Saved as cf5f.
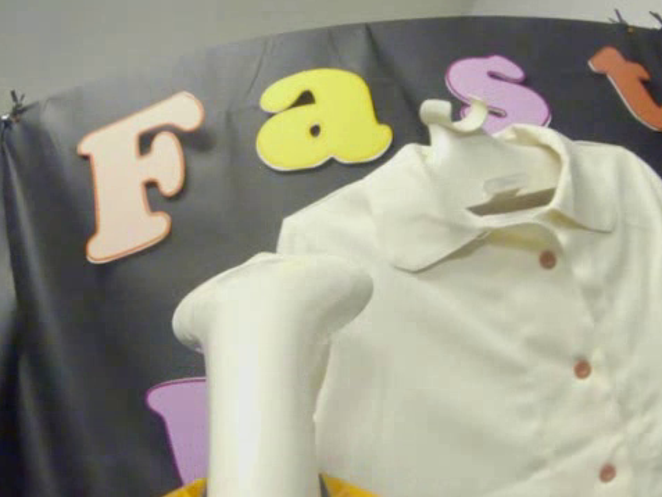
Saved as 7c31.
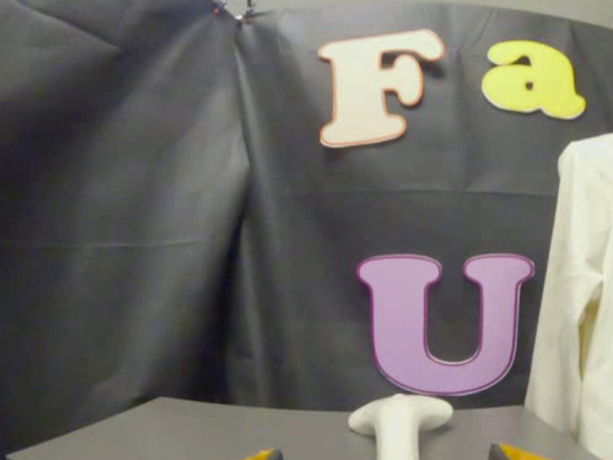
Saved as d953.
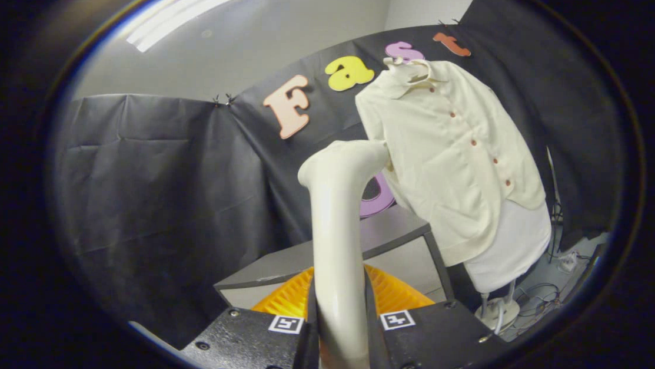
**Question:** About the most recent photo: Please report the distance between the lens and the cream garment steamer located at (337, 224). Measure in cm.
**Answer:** 12.4

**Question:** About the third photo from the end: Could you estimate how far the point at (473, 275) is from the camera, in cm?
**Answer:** 32.8

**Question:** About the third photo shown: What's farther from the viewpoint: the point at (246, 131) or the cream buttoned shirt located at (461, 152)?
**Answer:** point at (246, 131)

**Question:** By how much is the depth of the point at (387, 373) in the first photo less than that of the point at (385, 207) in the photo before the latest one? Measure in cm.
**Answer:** 40.0

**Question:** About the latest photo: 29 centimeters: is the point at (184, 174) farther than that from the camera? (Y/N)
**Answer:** Y

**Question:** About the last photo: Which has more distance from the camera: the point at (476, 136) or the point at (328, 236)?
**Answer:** point at (476, 136)

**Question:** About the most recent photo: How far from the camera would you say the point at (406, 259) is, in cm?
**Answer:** 25.9

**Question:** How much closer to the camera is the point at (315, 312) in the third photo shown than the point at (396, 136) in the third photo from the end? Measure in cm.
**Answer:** 67.3

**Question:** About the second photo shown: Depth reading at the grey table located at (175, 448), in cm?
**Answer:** 32.9

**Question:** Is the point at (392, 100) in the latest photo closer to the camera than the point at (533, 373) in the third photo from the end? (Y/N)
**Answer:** N

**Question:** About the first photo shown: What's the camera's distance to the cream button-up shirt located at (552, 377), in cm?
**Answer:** 29.1

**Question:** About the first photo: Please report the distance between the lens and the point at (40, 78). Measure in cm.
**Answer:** 171.6

